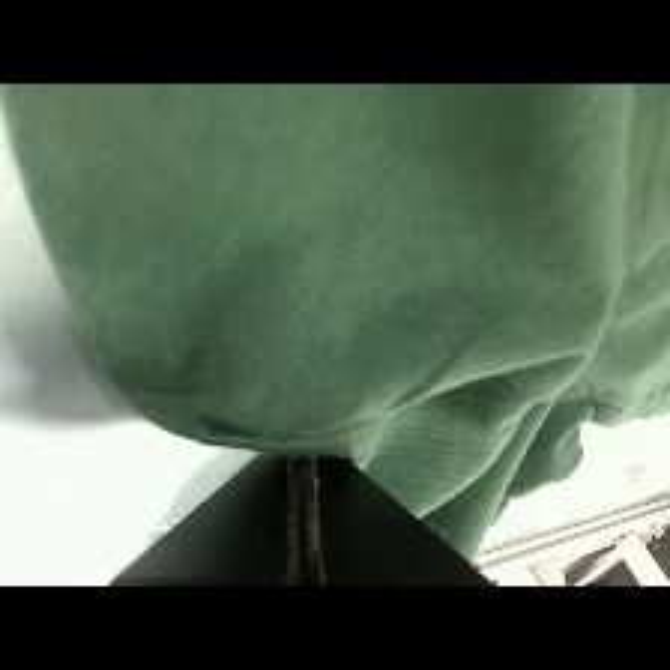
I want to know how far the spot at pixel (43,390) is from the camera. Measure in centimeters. About 11.7 centimeters
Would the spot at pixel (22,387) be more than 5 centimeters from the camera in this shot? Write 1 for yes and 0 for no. 1
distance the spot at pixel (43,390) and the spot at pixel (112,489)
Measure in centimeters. About 3.9 centimeters
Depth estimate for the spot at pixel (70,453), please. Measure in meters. About 0.133 meters
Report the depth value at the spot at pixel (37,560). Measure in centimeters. About 15.7 centimeters
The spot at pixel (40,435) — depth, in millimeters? About 125 millimeters
